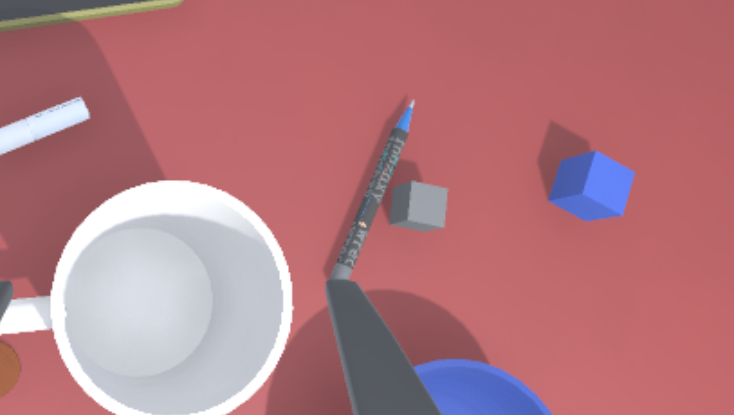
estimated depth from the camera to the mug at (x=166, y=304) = 0.28 meters
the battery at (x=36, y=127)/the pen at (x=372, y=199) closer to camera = The battery
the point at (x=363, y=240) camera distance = 0.32 meters
